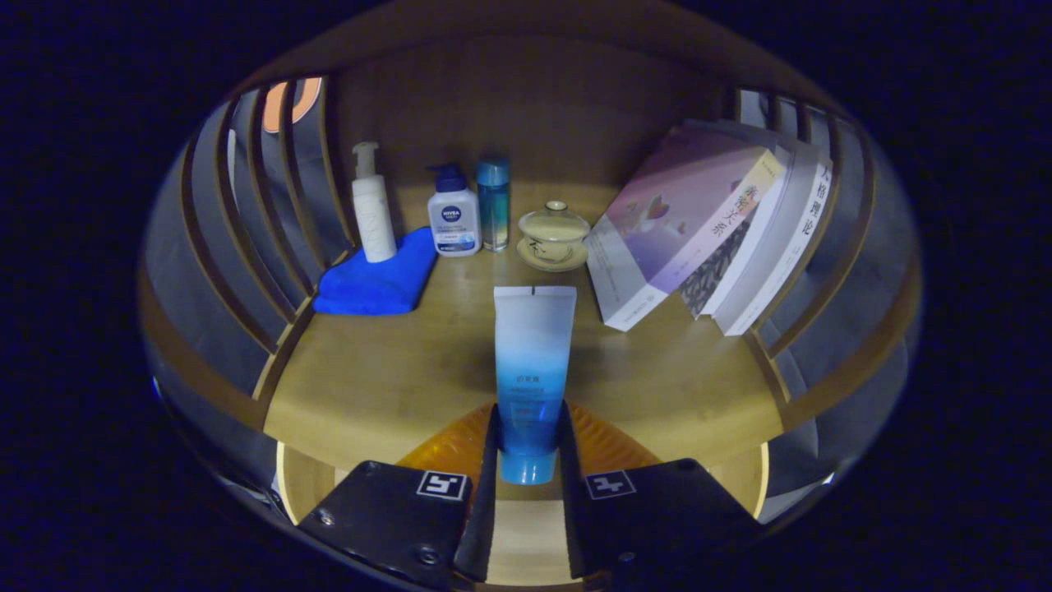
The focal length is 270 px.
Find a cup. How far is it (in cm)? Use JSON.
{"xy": [552, 236], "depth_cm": 27.2}
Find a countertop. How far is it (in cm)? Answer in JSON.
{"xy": [369, 386], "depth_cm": 18.3}
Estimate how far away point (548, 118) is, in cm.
23.1
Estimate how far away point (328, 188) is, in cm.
23.2
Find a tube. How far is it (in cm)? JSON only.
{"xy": [533, 363], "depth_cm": 11.2}
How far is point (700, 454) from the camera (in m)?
0.143
